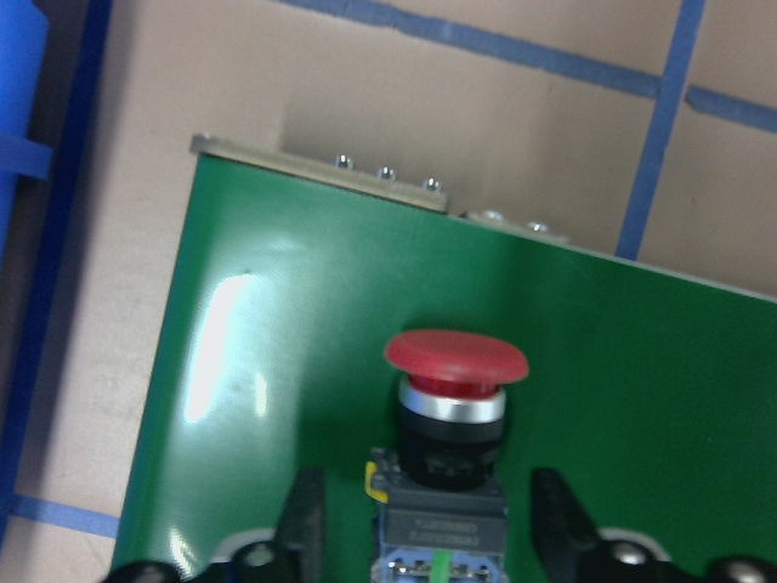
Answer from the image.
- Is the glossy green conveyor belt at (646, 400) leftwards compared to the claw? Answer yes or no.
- no
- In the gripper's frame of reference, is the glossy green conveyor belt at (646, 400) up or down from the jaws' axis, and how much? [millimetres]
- up by 21 mm
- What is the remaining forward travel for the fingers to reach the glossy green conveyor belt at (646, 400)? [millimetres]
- about 24 mm
